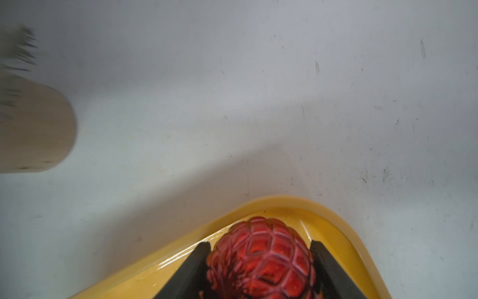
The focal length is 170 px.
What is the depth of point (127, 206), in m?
0.152
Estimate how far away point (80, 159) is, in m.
0.155
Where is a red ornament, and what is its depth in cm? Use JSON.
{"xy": [259, 262], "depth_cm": 6.7}
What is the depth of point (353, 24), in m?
0.161
